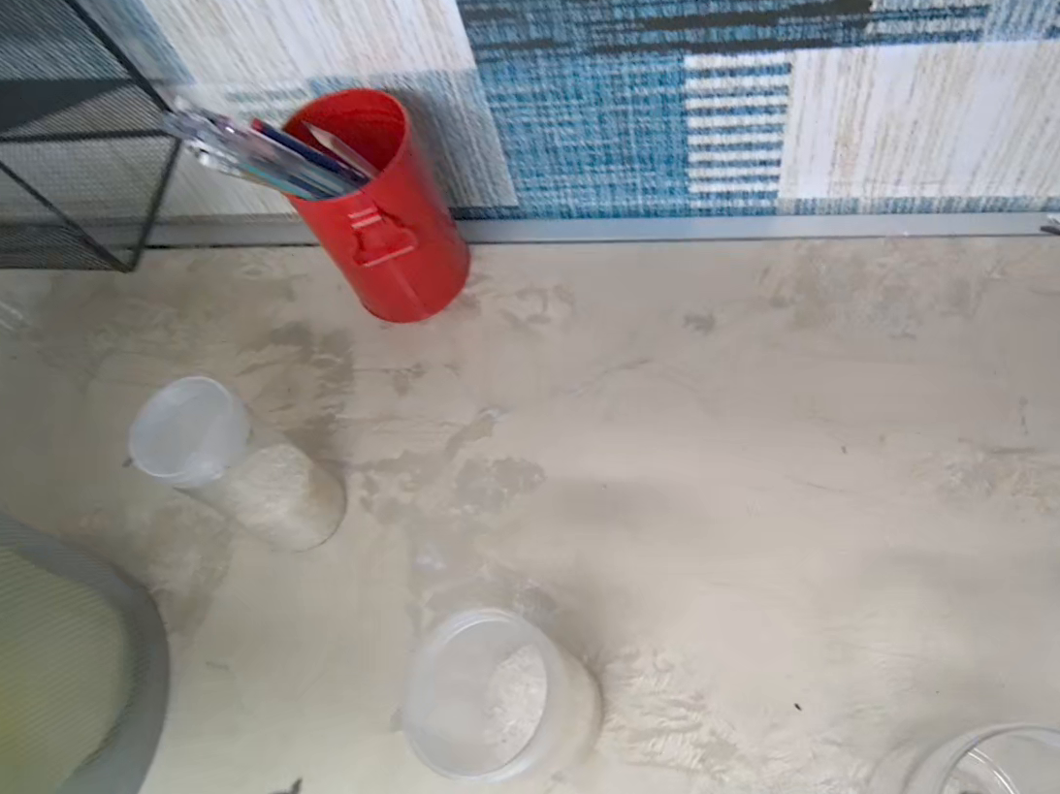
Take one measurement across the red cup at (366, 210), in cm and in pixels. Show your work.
Real span ≈ 8.4 cm
Opposite edges: (315, 234), (434, 180)
Apparent span = sqrt((434 - 315)^2 + (234 - 180)^2) = 131 px
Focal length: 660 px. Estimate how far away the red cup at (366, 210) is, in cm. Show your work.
Distance = focal length * real span / apparent span = 660 * 8.4 / 131 = 42.3 cm
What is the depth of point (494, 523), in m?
0.429
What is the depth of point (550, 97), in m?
0.460
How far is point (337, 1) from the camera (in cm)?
41.6
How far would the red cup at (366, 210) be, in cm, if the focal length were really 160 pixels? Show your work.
Distance = focal length * real span / apparent span = 160 * 8.4 / 131 = 10.3 cm
